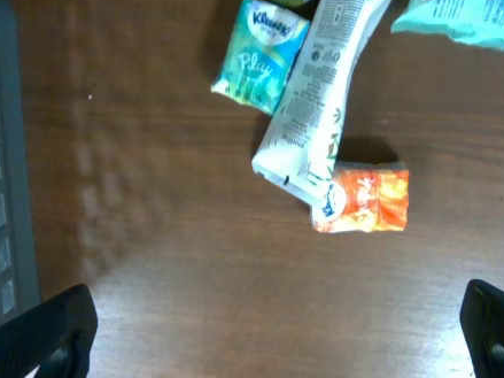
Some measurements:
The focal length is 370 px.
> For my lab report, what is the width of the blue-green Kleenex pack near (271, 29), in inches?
About 1.8 in, judging by the image.
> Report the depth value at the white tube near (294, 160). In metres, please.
About 0.280 m from the camera.
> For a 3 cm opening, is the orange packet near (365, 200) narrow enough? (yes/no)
No
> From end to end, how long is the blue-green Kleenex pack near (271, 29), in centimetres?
7.4 cm end to end.
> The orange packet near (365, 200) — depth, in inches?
Roughly 11.4 in.
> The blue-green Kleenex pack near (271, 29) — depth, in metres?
Estimated at 0.266 m.
